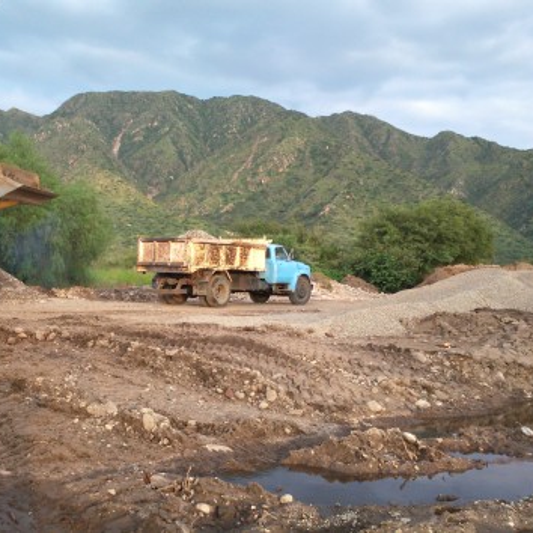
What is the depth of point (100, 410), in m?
8.570
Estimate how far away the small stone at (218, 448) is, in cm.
810.2
